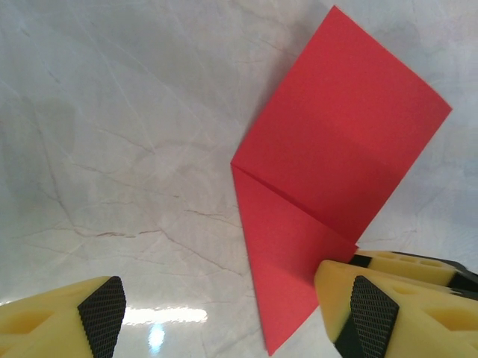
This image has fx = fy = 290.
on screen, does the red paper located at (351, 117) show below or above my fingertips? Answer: above
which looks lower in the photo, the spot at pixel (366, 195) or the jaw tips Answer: the jaw tips
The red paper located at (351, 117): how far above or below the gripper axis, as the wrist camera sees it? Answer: 32 mm up
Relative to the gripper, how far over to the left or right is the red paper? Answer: 65 mm to the right
